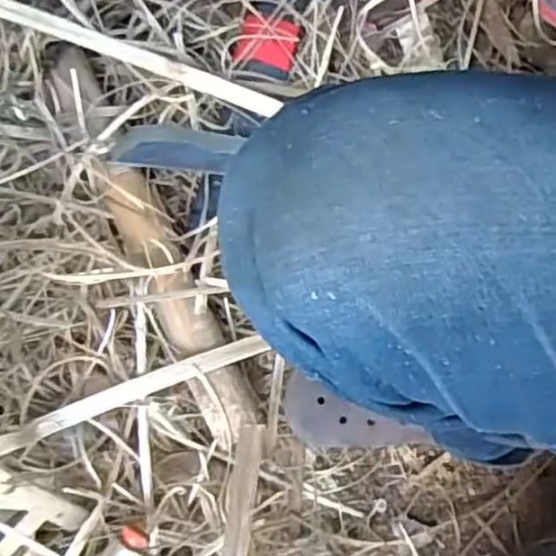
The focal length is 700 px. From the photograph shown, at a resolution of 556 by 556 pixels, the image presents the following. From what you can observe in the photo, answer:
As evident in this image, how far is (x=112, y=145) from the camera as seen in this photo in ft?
2.221

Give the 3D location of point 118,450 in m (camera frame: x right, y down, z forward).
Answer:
(-0.132, 0.143, 0.603)

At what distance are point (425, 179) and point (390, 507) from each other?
0.466m

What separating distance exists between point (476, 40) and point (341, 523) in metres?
0.516

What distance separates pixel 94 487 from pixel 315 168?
437 millimetres

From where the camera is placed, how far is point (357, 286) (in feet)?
0.771

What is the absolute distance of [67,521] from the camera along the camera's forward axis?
0.557m

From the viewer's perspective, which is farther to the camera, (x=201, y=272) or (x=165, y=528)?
(x=201, y=272)

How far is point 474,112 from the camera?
24.6 cm

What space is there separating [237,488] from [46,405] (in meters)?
0.201

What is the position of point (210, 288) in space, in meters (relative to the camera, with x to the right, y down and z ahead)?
(-0.061, 0.009, 0.642)

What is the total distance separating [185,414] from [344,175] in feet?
1.451

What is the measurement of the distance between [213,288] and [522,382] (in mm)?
404

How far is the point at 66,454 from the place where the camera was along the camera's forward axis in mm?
612

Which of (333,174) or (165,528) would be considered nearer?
(333,174)

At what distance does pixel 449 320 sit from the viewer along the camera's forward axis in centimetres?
24.5

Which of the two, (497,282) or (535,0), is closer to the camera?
(497,282)

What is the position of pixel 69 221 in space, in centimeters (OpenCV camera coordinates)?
(-19.0, -5.2, 65.3)

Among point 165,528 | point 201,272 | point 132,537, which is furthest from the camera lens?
point 201,272

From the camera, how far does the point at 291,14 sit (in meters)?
0.725

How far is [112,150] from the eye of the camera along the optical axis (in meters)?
0.675

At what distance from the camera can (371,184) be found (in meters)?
0.231

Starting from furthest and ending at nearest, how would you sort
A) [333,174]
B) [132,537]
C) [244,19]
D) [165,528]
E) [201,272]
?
[244,19]
[201,272]
[165,528]
[132,537]
[333,174]
